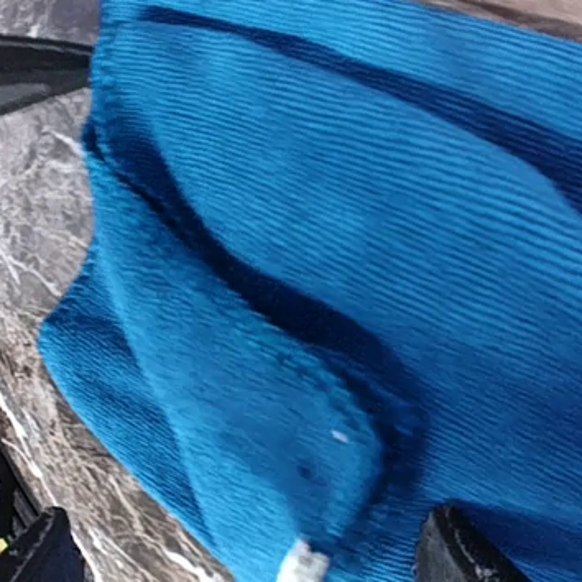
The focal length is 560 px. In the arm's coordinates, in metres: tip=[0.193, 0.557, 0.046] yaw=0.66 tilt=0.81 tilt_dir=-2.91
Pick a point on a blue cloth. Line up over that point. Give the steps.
Blue cloth: at (479, 252)
Spot straight below the gripper: (289, 514)
Offset right in the picture ≈ 0.032 m
Offset up in the picture ≈ 0.054 m
Picture right, in the arm's axes = (cos(yaw), sin(yaw)) = (cos(0.66), sin(0.66)) = (0.790, 0.613)
Picture up, in the arm's axes = (-sin(yaw), cos(yaw)) = (-0.613, 0.790)
Move = offset right · picture right + offset up · picture up = 0.032 · (0.790, 0.613) + 0.054 · (-0.613, 0.790) = (-0.008, 0.062) m
Target = tip + move = (0.193, 0.557) + (-0.008, 0.062) = (0.185, 0.619) m
Distance to move = √((-0.008)² + 0.062²) = 0.063 m
Lined up already (within 0.02 m)? 0.063 ≥ 0.02, so no
